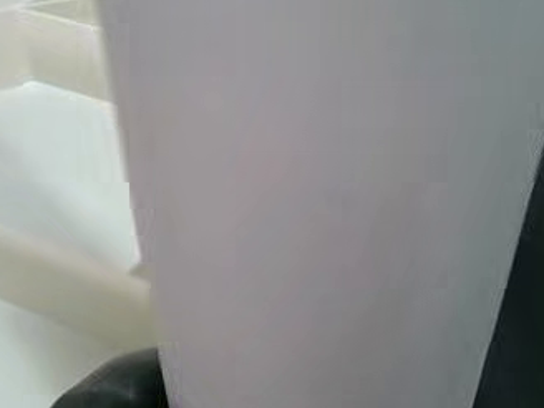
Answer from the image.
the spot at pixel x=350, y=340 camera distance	6.1 cm
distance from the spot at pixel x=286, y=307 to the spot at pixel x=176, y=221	1.3 cm
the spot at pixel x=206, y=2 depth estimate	5.5 cm
